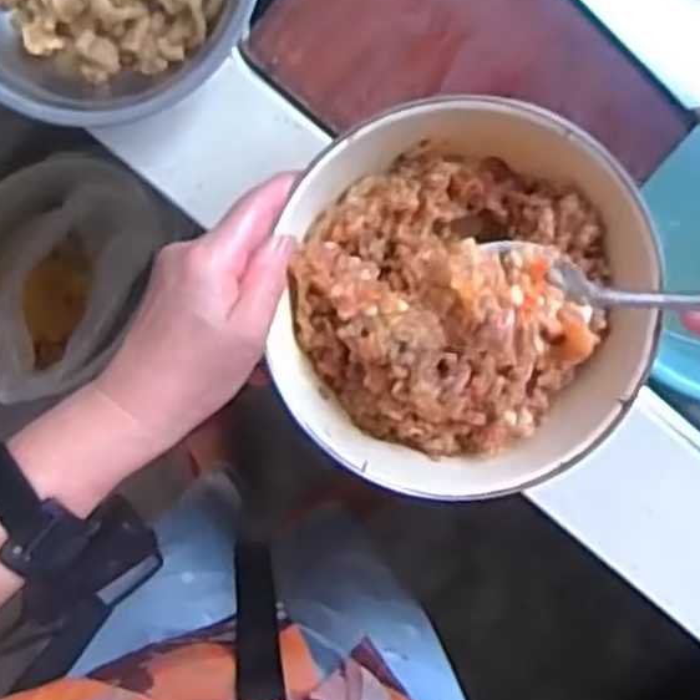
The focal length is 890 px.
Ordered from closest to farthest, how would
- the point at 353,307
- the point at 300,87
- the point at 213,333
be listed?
1. the point at 213,333
2. the point at 353,307
3. the point at 300,87

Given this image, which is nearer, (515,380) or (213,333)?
(213,333)

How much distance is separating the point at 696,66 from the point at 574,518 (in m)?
0.28

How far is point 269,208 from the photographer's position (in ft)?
1.44

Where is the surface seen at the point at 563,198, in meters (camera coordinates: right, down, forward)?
(0.111, -0.079, 0.476)

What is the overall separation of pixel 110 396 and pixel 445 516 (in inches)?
42.99

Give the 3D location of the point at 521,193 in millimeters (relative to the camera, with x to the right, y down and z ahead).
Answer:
(93, -86, 498)

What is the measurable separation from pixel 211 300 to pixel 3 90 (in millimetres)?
172

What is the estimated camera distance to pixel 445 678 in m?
0.68

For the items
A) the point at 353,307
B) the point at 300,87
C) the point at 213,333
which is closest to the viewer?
the point at 213,333

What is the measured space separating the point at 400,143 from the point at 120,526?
0.820ft

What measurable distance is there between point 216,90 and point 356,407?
0.20 metres

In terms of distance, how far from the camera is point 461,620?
4.713 feet

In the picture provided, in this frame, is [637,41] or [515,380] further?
[637,41]

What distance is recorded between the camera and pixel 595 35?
1.763 ft

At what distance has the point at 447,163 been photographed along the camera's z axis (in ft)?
1.62

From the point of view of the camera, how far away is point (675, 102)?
0.55 meters

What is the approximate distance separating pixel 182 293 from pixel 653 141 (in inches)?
12.20

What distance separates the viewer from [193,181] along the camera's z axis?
52.2 centimetres

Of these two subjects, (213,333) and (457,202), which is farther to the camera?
(457,202)

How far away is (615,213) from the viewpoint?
47.4cm

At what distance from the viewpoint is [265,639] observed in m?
0.49

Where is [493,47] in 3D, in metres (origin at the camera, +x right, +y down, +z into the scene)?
(0.085, -0.181, 0.540)
